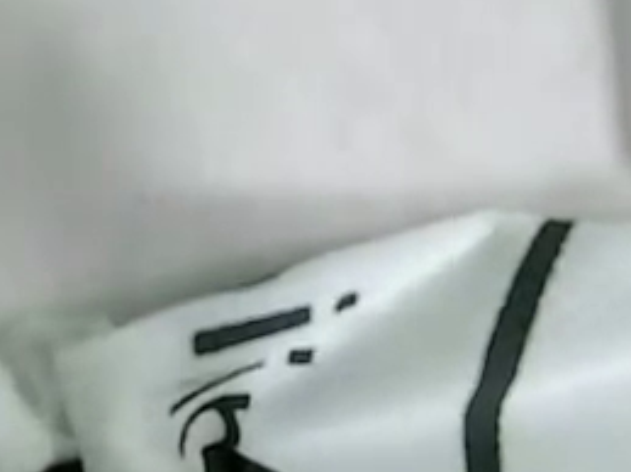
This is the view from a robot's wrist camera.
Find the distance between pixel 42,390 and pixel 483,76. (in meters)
~0.067 meters

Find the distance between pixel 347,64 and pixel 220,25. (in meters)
~0.016 meters

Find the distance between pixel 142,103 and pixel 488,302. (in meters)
~0.050 meters

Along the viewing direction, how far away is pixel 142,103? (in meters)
Pixel 142,103 sits about 0.137 meters away.

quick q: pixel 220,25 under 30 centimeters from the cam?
yes

